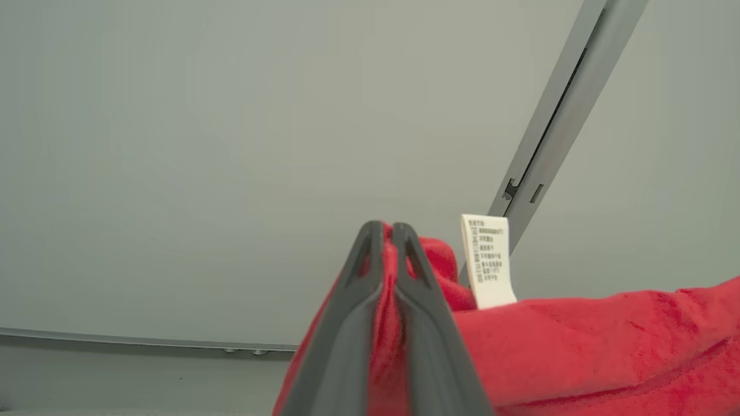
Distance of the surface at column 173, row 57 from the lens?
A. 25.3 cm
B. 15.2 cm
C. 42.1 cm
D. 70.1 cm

C

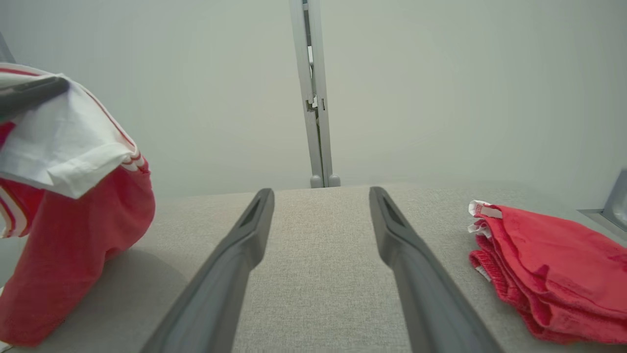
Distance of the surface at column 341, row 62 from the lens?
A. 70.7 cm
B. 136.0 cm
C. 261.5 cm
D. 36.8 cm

A

